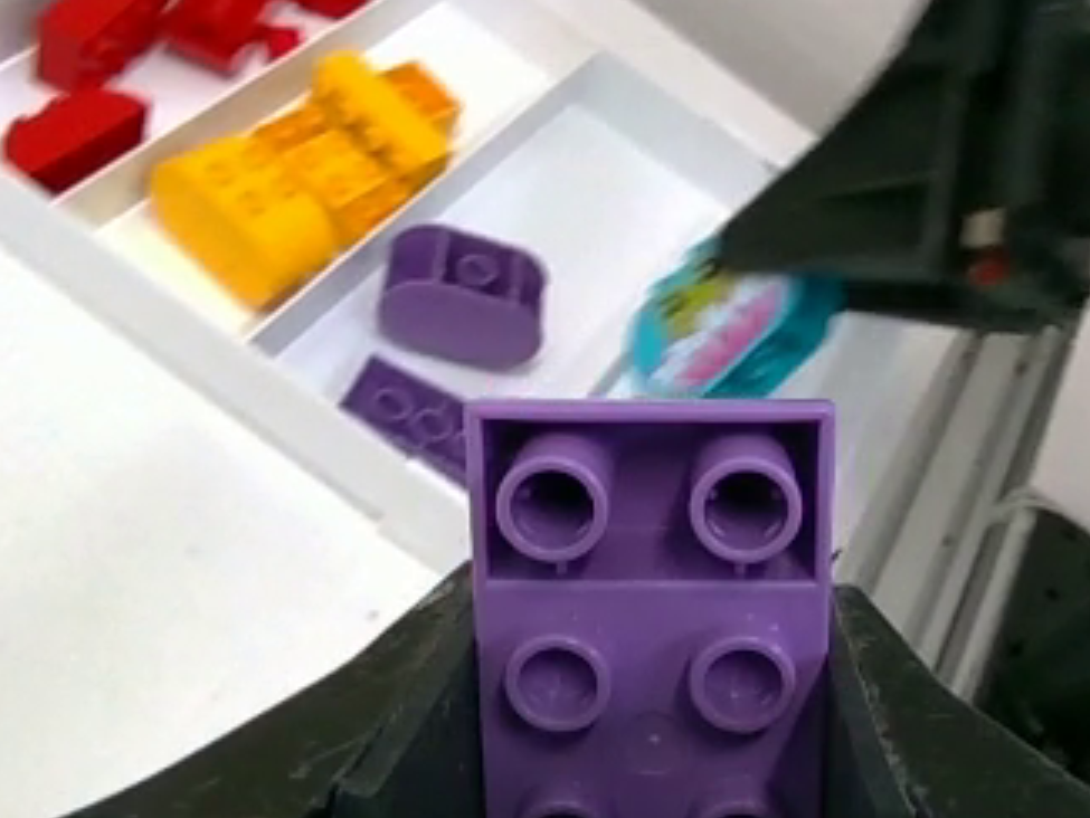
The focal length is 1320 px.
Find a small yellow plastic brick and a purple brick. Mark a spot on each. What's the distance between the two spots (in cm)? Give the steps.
Small yellow plastic brick: pixel (226, 202), depth: about 46.5 cm
Purple brick: pixel (427, 420), depth: about 47.4 cm
Difference in the image plane: about 10.4 cm
Depth difference = 47.4 - 46.5 = 0.9 cm
Distance = sqrt(difference in the image plane^2 + depth difference^2) = sqrt(10.4^2 + 0.9^2) = 10.4 cm
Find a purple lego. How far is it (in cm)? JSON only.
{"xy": [652, 531], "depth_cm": 12.0}
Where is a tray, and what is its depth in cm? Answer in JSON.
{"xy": [591, 169], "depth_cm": 62.0}
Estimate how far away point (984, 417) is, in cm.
68.5
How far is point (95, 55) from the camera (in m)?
0.495
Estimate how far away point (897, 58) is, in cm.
36.2
